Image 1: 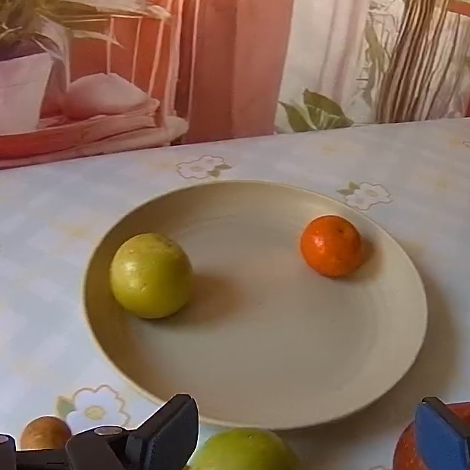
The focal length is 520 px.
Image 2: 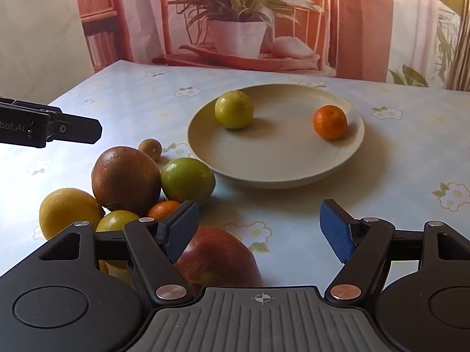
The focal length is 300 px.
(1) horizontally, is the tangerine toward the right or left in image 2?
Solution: right
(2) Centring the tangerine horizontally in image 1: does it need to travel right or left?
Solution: left
